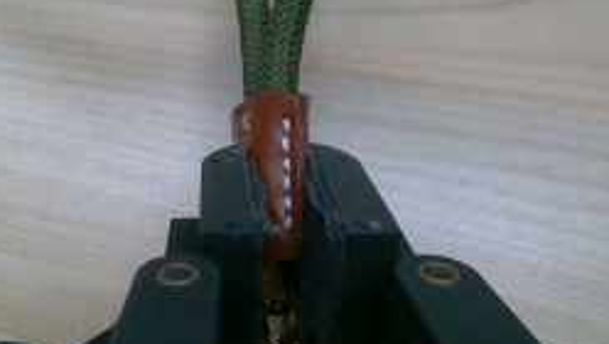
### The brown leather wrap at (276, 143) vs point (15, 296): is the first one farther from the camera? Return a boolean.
false

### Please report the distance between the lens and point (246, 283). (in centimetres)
7.7 cm

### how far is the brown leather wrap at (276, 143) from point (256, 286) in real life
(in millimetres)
25 mm

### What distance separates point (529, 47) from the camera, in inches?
5.5 in

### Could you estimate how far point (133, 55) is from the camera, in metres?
0.137 m

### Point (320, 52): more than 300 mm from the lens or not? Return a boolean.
false

